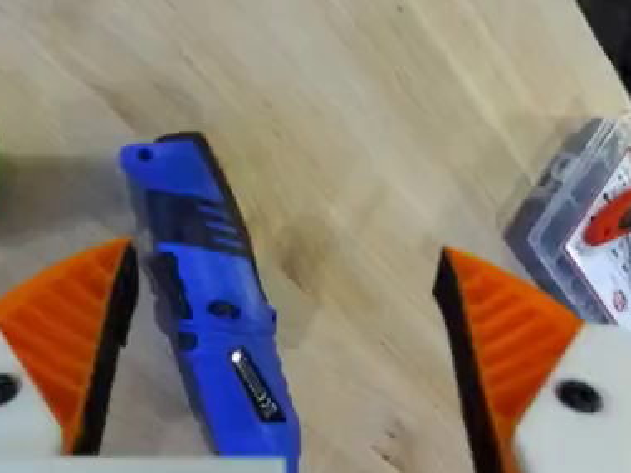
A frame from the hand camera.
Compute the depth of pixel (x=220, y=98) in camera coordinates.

roughly 33.0 cm

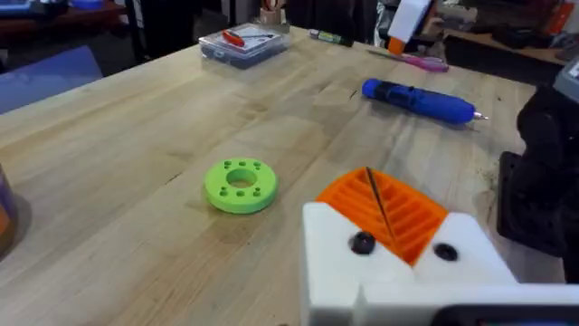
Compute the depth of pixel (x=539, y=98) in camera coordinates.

roughly 36.2 cm

